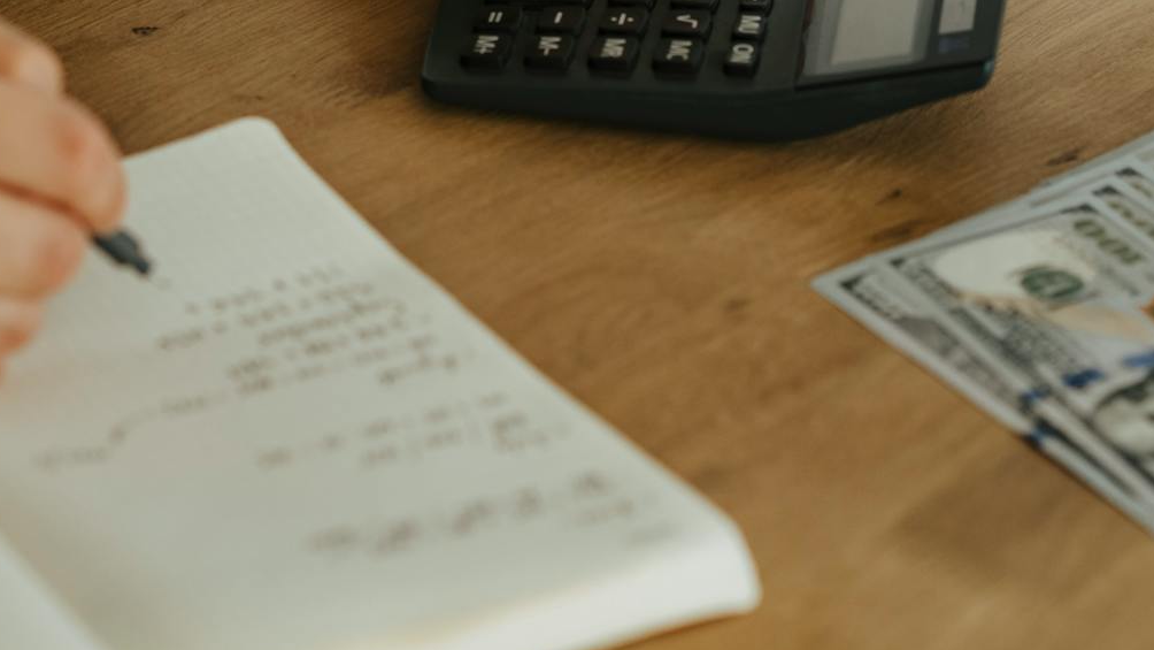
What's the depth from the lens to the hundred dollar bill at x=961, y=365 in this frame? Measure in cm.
The hundred dollar bill at x=961, y=365 sits about 60.9 centimetres away.
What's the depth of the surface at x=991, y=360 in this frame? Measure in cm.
The surface at x=991, y=360 sits about 61.0 centimetres away.
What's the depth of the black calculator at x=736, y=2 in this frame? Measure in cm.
The black calculator at x=736, y=2 sits about 69.9 centimetres away.
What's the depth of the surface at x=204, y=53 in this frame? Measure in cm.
The surface at x=204, y=53 sits about 72.3 centimetres away.
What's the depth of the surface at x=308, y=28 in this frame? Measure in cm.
The surface at x=308, y=28 sits about 73.4 centimetres away.
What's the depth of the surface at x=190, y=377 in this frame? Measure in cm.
The surface at x=190, y=377 sits about 59.1 centimetres away.
